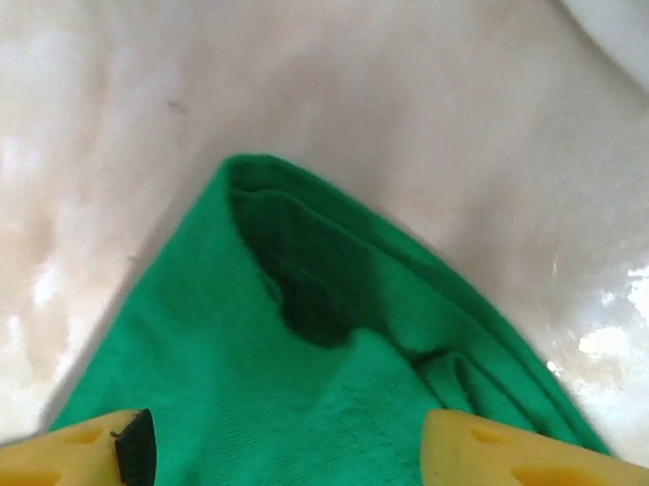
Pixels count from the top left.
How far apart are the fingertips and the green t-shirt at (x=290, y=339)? Measured from the fingertips, the green t-shirt at (x=290, y=339) is 2.6 cm away.
